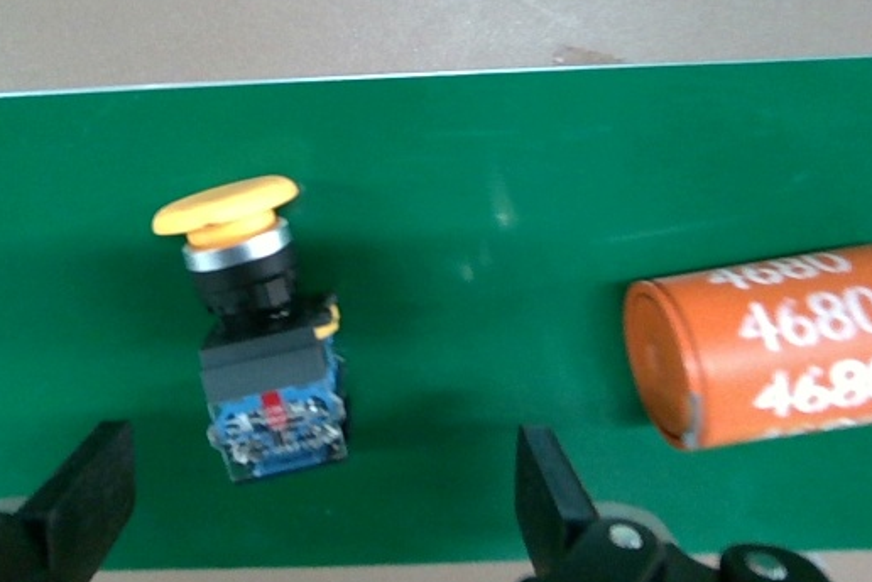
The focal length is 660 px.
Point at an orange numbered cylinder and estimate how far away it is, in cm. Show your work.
Location: (784, 345)
Edge pixels: (763, 262), (788, 434)
Size in the image = √((788 - 763)² + (434 - 262)²) = 174 px
Real size ≈ 4.4 cm
Depth = focal length · real size / size in the image = 660 · 4.4 / 174 = 16.7 cm
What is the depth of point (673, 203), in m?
0.188
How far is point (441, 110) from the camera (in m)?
0.187
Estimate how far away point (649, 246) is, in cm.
19.0
